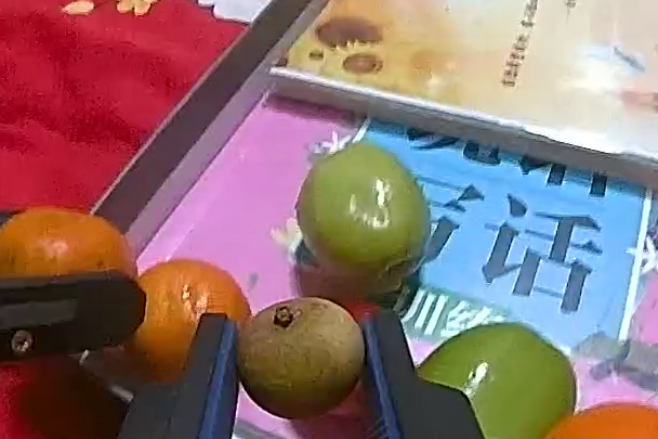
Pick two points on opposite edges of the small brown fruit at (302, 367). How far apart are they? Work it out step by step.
Physical size ≈ 2.1 cm
Opposite edges: (290, 300), (312, 415)
Size in pixels = √((312 − 290)² + (415 − 300)²) = 117 px
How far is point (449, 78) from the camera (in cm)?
26.2
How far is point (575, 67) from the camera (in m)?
0.264
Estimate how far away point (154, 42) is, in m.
0.305
